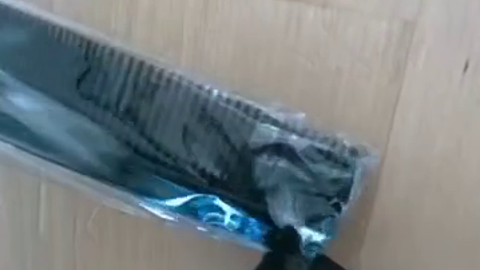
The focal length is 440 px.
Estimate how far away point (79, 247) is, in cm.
10.9
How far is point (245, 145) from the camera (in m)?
0.101
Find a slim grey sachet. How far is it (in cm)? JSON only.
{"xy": [114, 108], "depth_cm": 10.0}
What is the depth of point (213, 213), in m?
0.103
